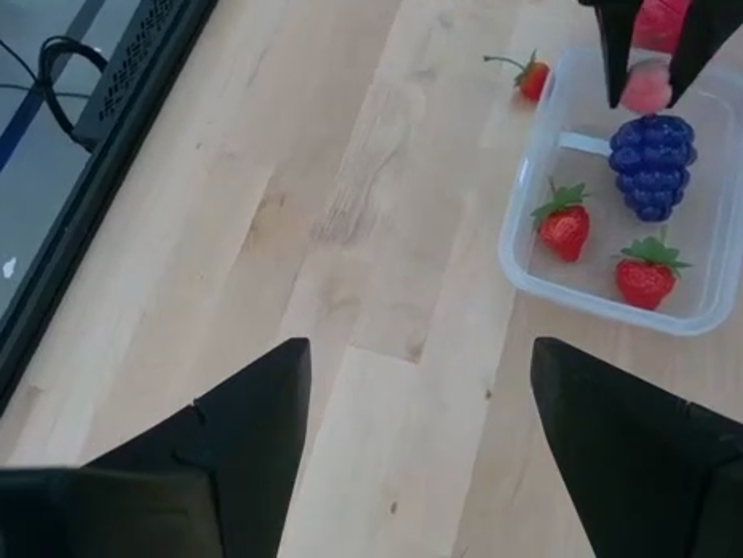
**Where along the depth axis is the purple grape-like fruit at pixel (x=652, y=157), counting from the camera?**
30.4 centimeters

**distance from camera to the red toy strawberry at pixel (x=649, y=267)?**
29.8 centimeters

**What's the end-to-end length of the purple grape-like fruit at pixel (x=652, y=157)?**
6.3 centimeters

